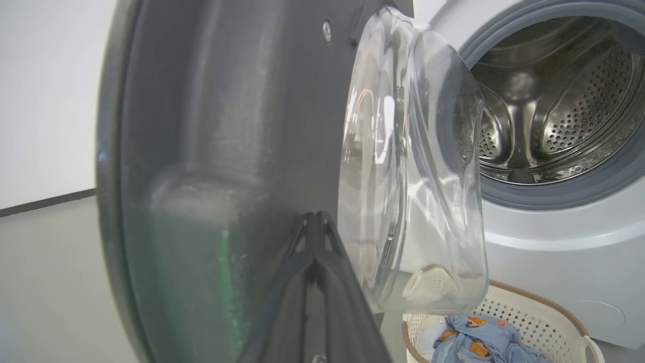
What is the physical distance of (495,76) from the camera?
61.5 cm

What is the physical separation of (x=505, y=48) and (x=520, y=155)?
0.301m

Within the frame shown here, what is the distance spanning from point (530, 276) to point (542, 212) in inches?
5.40

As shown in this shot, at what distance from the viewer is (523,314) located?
474 mm

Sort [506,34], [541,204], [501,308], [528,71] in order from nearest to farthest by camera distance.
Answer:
[506,34] → [541,204] → [501,308] → [528,71]

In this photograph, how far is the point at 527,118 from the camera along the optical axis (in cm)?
62.9

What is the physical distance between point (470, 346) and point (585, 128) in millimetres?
574

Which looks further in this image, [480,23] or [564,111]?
[564,111]

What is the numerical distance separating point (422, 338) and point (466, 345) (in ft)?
0.256

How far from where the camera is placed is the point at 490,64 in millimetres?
595

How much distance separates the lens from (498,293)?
0.491 metres

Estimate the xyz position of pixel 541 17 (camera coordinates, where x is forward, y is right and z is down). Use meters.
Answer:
(0.312, 0.286, -0.209)

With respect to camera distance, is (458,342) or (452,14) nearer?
(452,14)

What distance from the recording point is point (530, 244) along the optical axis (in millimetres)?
452

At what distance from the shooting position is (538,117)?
2.023ft

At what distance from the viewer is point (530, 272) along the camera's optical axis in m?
0.467

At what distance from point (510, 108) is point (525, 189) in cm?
31.1

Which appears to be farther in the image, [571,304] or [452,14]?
[571,304]

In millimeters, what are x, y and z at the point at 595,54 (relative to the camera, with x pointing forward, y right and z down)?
(497, 578, -260)

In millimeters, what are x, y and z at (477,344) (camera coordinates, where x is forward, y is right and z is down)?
(440, 278, 301)

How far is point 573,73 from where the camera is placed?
537mm

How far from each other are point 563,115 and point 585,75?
0.099m

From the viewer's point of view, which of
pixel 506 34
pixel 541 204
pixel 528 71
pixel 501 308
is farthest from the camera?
pixel 528 71
